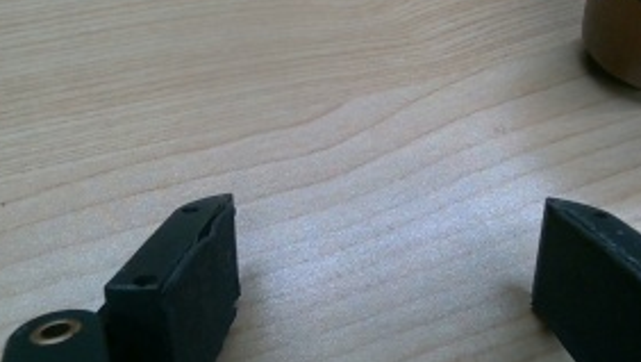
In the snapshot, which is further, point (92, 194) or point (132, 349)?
point (92, 194)

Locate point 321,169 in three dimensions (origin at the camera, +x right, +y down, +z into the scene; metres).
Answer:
(0.000, -0.003, 0.125)

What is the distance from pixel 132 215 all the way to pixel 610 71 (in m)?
0.129

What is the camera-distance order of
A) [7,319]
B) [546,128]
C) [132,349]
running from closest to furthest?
[132,349], [7,319], [546,128]

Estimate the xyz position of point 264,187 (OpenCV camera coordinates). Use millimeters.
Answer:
(-14, 2, 122)

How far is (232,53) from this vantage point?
0.146 meters

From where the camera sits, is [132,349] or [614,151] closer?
[132,349]

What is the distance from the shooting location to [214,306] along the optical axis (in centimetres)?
8.1

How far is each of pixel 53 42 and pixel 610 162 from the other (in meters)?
0.160

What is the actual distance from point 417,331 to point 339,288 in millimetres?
19

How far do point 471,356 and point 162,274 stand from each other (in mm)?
66

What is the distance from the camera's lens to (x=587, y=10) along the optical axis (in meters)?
0.130

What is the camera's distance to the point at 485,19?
0.152m

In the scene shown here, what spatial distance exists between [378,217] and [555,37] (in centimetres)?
8.3

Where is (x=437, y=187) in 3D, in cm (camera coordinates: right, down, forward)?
(2.9, 0.2, 12.1)

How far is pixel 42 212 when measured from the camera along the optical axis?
120mm

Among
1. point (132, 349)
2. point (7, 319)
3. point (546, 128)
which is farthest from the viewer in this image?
point (546, 128)

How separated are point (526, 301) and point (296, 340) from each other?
5.1 cm

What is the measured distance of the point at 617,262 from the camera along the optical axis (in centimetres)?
6.4

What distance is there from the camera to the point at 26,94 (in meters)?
0.140

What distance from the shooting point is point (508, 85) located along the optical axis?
0.138 metres

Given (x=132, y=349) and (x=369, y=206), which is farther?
(x=369, y=206)

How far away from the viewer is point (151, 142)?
0.130m
